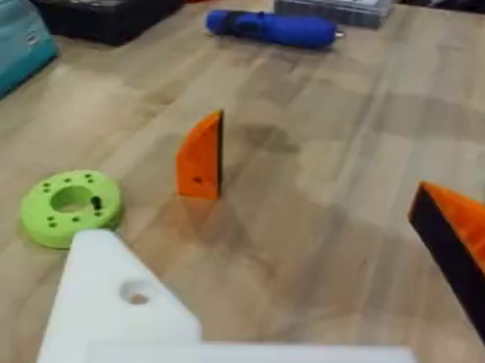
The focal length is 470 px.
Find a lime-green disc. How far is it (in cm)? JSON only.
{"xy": [70, 204], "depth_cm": 43.8}
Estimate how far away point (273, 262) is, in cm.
38.2
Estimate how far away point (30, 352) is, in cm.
32.2
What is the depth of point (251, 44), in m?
0.738
